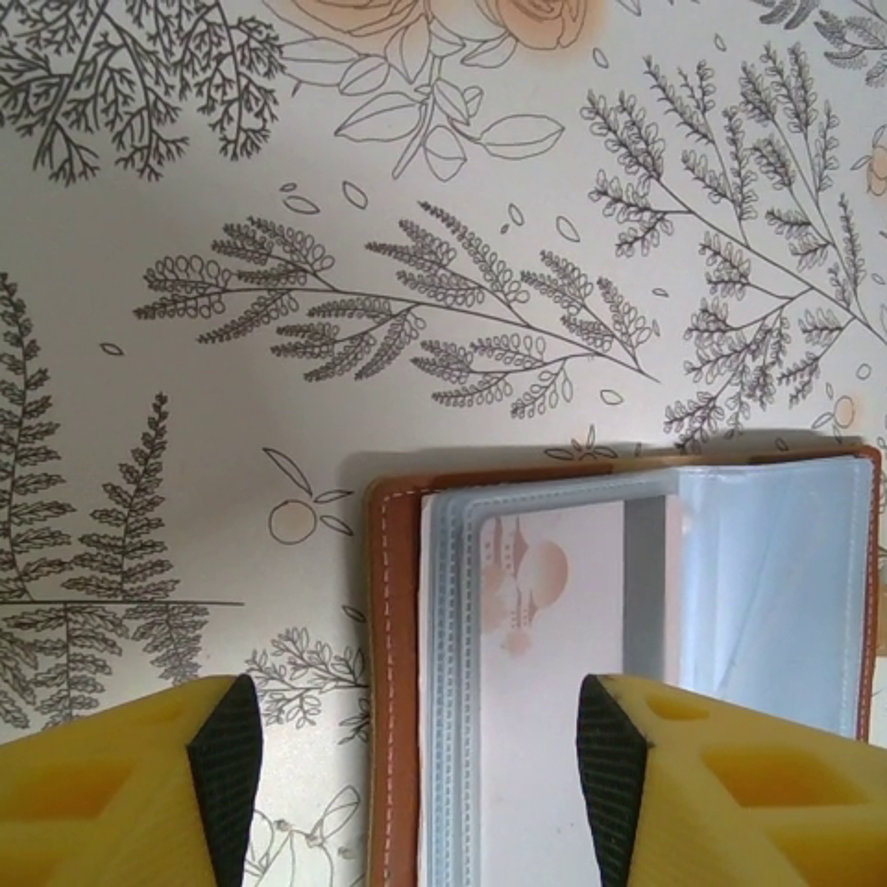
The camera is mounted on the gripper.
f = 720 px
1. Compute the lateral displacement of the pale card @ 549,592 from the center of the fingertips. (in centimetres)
right: 2.6
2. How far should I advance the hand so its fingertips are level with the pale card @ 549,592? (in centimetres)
4.3
